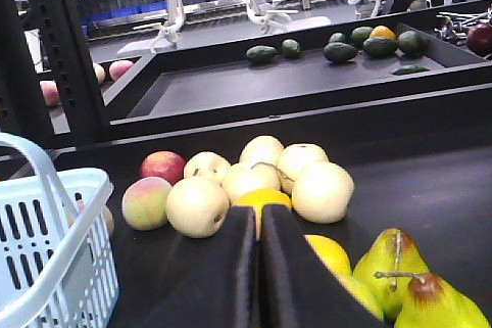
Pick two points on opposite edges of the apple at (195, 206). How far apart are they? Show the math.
Real span ≈ 7.9 cm
Edge pixels: (183, 233), (209, 179)
Span in pixels = √((209 - 183)² + (233 - 179)²) = 60 px
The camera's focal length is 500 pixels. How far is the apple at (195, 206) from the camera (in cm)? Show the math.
Depth = focal length · real span / span in pixels = 500 · 7.9 / 60 = 65.8 cm
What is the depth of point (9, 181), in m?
0.596
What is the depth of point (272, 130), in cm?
89.7
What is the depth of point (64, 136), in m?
1.040
